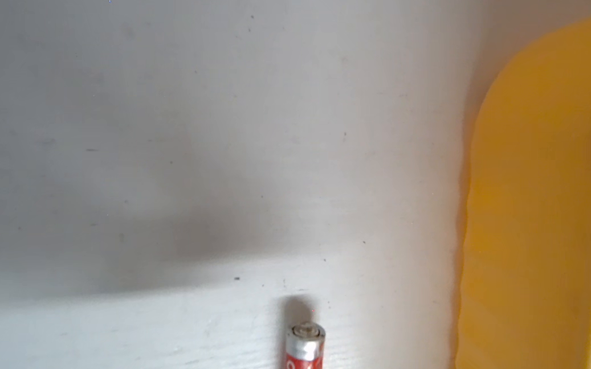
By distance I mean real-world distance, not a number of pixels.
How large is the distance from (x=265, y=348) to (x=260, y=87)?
8.2 centimetres

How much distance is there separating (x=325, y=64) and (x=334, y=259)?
0.202ft

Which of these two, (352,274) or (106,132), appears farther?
(352,274)

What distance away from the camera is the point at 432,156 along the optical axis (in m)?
0.14

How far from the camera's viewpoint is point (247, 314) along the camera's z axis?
0.422ft

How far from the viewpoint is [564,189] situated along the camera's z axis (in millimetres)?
93

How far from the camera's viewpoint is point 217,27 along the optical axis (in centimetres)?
11.8

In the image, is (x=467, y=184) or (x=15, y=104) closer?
(x=15, y=104)

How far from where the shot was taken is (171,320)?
12.3 centimetres

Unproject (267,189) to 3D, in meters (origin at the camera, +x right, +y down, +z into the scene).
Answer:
(-0.009, 0.002, 0.126)

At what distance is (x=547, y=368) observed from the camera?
0.316 ft

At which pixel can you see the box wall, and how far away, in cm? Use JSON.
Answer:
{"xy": [541, 242], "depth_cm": 10.0}

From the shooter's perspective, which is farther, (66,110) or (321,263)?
(321,263)

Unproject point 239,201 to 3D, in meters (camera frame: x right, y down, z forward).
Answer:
(-0.018, 0.005, 0.124)

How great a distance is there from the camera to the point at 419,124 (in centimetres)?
13.7

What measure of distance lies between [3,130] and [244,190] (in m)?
0.07

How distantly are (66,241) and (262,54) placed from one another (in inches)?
3.04

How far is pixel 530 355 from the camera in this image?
10.3 cm
